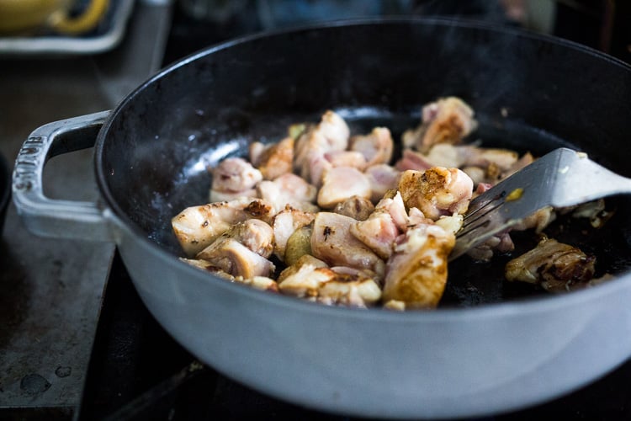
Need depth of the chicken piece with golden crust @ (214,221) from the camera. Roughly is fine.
0.53 m
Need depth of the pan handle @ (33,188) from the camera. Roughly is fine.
0.43 m
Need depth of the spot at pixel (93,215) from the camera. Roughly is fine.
0.43 m
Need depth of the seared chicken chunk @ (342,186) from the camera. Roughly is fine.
0.56 m
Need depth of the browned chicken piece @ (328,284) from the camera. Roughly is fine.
0.44 m
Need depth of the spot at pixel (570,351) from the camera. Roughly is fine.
0.41 m
